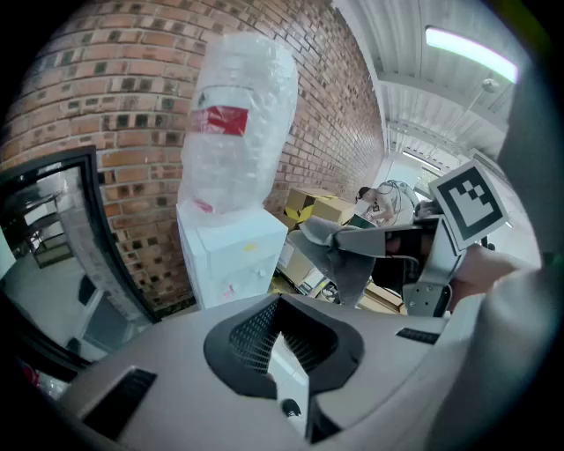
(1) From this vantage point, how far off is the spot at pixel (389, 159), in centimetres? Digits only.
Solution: 318.5
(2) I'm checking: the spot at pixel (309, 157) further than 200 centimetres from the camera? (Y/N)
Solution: N
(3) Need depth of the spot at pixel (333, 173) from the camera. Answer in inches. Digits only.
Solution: 48.9
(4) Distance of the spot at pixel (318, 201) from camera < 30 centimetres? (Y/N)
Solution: N
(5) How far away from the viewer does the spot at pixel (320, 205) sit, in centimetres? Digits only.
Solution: 58.5
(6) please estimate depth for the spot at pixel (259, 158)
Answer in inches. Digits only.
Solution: 12.1
